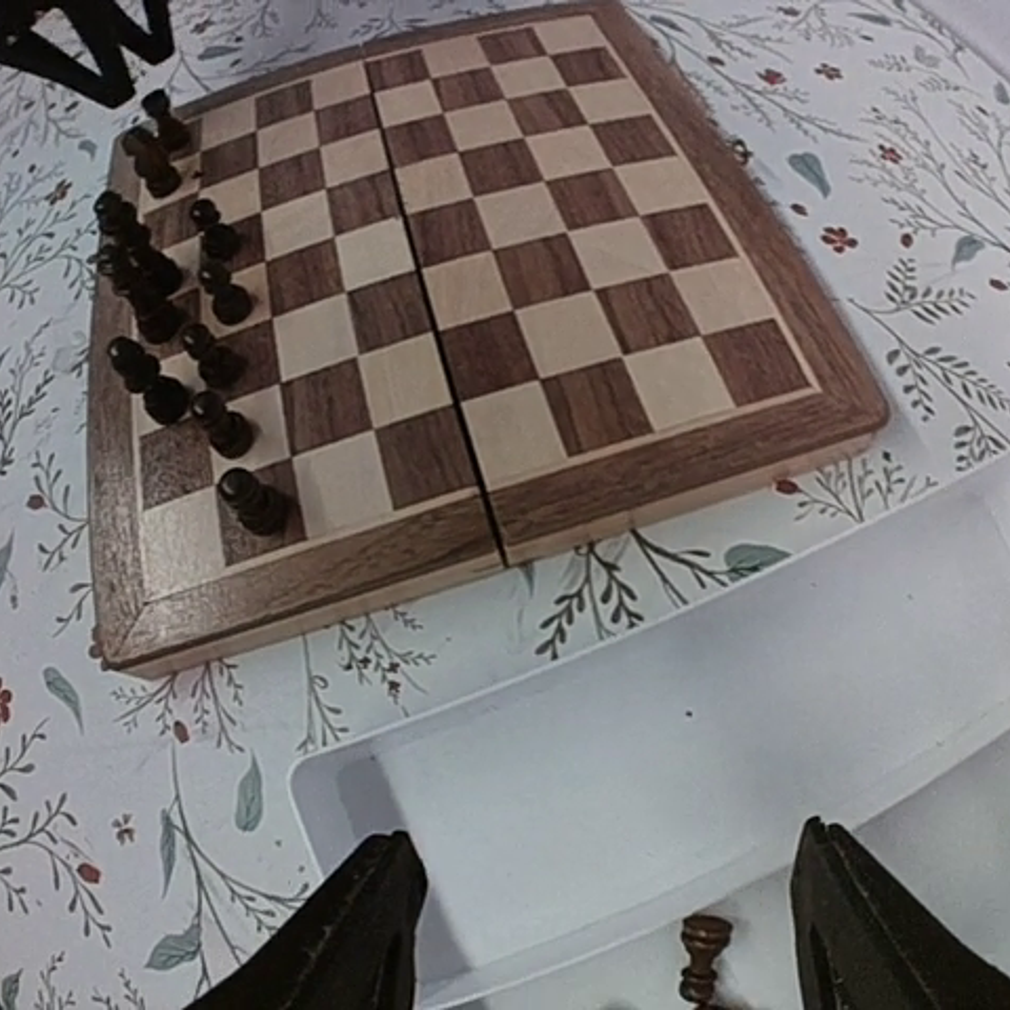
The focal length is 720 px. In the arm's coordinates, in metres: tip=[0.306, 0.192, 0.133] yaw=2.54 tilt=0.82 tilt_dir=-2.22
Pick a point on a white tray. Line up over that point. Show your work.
White tray: pixel (588, 800)
Spot straight below the gripper: (586, 818)
Error right in the image ≈ 0.001 m
Error up in the image ≈ 0.006 m
Image right, in the arm's axes = (cos(yaw), sin(yaw)) = (cos(2.54), sin(2.54)) = (-0.824, 0.566)
Image up, in the arm's axes = (-sin(yaw), cos(yaw)) = (-0.566, -0.824)
Move = error right * image right + error up * image up = 0.001 * (-0.824, 0.566) + 0.006 * (-0.566, -0.824) = (-0.004, -0.004) m
Target = tip + move = (0.306, 0.192) + (-0.004, -0.004) = (0.302, 0.188) m
Distance to move = sqrt((-0.004)^2 + (-0.004)^2) = 0.006 m
Lined up before the move (within 0.02 m)? 0.006 < 0.02, so yes
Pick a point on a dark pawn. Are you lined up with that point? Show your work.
Dark pawn: pixel (261, 506)
Spot straight below the gripper: (586, 818)
Error right in the image ≈ -0.098 m
Error up in the image ≈ 0.090 m
Image right, in the arm's axes = (cos(yaw), sin(yaw)) = (cos(2.54), sin(2.54)) = (-0.824, 0.566)
Image up, in the arm's axes = (-sin(yaw), cos(yaw)) = (-0.566, -0.824)
Move = error right * image right + error up * image up = -0.098 * (-0.824, 0.566) + 0.090 * (-0.566, -0.824) = (0.030, -0.130) m
Target = tip + move = (0.306, 0.192) + (0.030, -0.130) = (0.336, 0.062) m
Distance to move = sqrt(0.030^2 + (-0.130)^2) = 0.133 m
Lined up (within 0.02 m)? 0.133 >= 0.02, so no
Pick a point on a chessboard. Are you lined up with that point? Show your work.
Chessboard: pixel (541, 331)
Spot straight below the gripper: (586, 818)
Error right in the image ≈ -0.013 m
Error up in the image ≈ 0.160 m
Image right, in the arm's axes = (cos(yaw), sin(yaw)) = (cos(2.54), sin(2.54)) = (-0.824, 0.566)
Image up, in the arm's axes = (-sin(yaw), cos(yaw)) = (-0.566, -0.824)
Move = error right * image right + error up * image up = -0.013 * (-0.824, 0.566) + 0.160 * (-0.566, -0.824) = (-0.080, -0.139) m
Target = tip + move = (0.306, 0.192) + (-0.080, -0.139) = (0.226, 0.053) m
Distance to move = sqrt((-0.080)^2 + (-0.139)^2) = 0.160 m
Lined up (within 0.02 m)? 0.160 >= 0.02, so no
